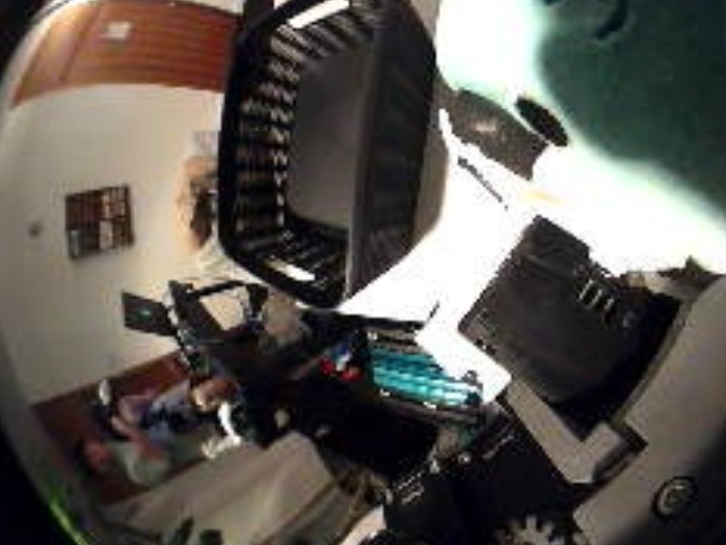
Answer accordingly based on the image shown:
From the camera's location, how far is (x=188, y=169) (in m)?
0.825

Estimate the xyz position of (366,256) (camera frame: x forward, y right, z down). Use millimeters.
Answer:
(208, 3, -14)

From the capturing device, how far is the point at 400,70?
16.2 centimetres

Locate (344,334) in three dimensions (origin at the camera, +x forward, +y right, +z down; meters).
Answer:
(1.072, -0.088, 0.286)

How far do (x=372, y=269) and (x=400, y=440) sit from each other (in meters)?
1.457

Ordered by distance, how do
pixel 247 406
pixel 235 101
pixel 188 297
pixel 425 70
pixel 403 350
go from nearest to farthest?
1. pixel 425 70
2. pixel 235 101
3. pixel 403 350
4. pixel 247 406
5. pixel 188 297

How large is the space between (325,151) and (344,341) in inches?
36.76

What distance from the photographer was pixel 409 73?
17.6cm

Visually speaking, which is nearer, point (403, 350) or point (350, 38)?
point (350, 38)

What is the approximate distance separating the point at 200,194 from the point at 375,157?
926mm

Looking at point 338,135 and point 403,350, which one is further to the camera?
point 403,350

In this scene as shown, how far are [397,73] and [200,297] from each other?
1449 mm

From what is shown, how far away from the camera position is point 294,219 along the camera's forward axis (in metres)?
0.431

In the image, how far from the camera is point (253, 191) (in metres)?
0.388

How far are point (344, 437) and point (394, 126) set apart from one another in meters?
1.660

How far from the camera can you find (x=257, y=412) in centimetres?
75.9

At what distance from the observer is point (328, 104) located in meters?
0.323

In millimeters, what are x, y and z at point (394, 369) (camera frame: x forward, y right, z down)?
(444, 57, 191)

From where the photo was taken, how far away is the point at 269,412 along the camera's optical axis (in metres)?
0.825

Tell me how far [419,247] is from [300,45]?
37.9 cm

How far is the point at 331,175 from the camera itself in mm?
352

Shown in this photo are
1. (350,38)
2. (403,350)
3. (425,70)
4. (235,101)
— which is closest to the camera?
(425,70)

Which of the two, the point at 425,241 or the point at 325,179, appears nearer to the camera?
the point at 425,241
